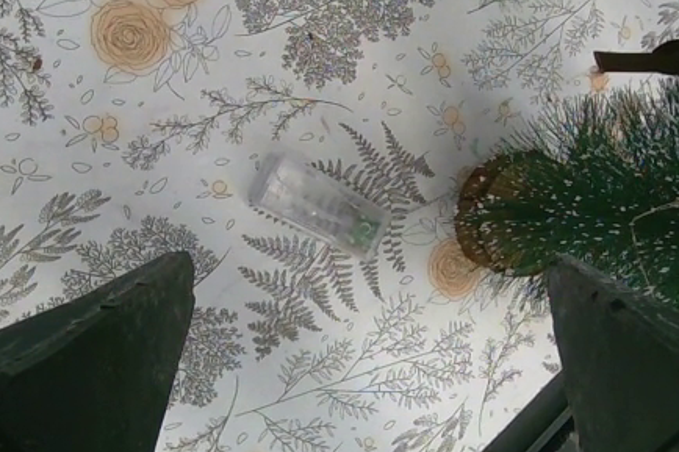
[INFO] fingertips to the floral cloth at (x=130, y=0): 245 mm
